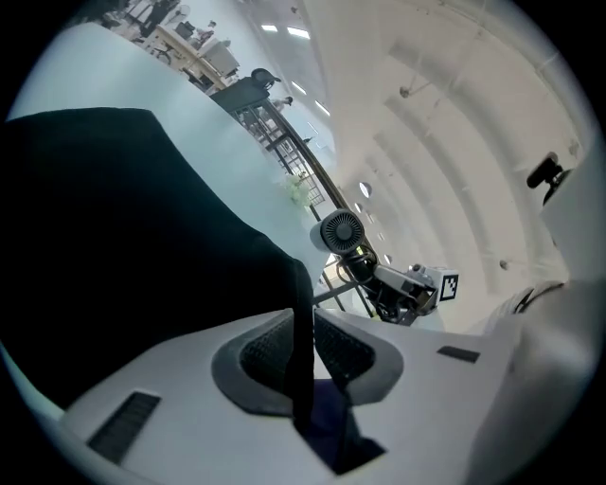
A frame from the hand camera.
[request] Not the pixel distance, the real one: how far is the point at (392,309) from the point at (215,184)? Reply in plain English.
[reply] I get 40.3 centimeters.
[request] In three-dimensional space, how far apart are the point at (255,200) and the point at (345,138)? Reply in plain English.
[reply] ~453.3 centimeters
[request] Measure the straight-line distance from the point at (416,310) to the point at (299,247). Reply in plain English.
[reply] 33.2 centimeters
